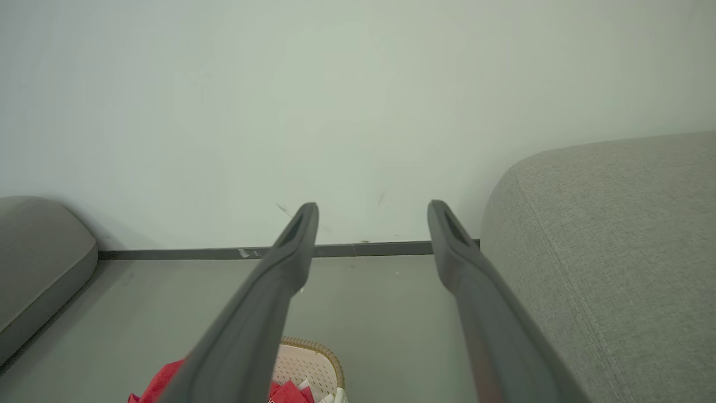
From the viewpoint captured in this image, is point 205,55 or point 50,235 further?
point 50,235

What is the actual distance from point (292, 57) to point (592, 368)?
0.536m

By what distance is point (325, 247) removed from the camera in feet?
2.444

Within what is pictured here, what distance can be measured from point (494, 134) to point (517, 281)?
28.3cm

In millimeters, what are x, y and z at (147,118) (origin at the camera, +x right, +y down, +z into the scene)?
(-470, -178, 599)

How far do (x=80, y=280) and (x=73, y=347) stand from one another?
0.246 metres

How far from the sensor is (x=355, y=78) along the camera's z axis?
47.2 cm

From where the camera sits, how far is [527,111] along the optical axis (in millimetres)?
454

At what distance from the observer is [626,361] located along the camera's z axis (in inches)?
6.91

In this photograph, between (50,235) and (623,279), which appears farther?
(50,235)

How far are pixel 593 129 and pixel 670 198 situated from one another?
26.5cm

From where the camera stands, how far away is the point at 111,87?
0.565m

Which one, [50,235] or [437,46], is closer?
[437,46]

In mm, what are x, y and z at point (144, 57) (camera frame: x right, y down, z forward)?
(-413, -271, 514)

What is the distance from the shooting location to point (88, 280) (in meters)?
0.902

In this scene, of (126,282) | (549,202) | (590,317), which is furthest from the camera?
(126,282)

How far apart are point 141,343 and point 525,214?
2.867 ft

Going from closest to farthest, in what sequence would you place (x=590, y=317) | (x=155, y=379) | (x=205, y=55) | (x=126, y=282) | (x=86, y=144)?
1. (x=590, y=317)
2. (x=155, y=379)
3. (x=205, y=55)
4. (x=86, y=144)
5. (x=126, y=282)

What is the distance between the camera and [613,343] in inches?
7.34

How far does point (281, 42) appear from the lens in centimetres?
45.8

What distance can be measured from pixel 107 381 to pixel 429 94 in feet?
3.003

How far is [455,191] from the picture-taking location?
57.6 centimetres

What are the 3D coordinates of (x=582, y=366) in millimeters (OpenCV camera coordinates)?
(163, 123, 197)
